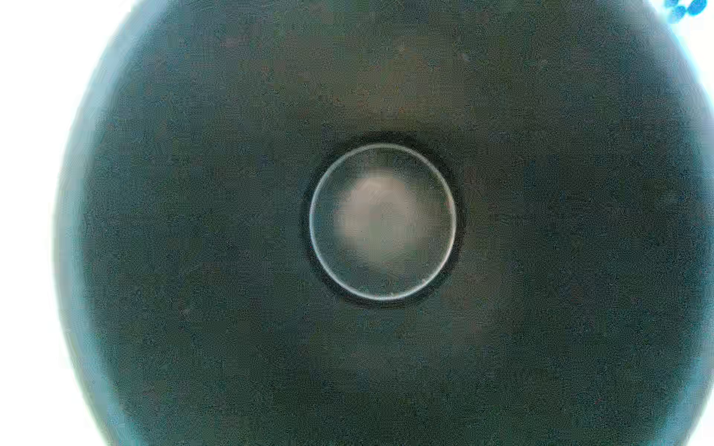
1. Find out if the spot at pixel (81, 104) is farther than 2 centimetres from the camera
(yes/no)
Yes.
2. Calculate the distance from the spot at pixel (334, 406) to the spot at pixel (401, 393). Measure in cm.
1.8
3. Tell me if the spot at pixel (334, 406) is beyond 3 centimetres from the camera. (yes/no)
Yes.
4. Let me know the depth of the spot at pixel (658, 38). Measure in cm.
3.6
5. Please tell me the depth of the spot at pixel (359, 421) as seen from the camera. Measure in cm.
6.6
6. does the spot at pixel (95, 421) exceed 7.9 centimetres in distance from the camera
(yes/no)
No.
7. Estimate how far from the lens the spot at pixel (401, 393) is. Measure in cm.
6.9
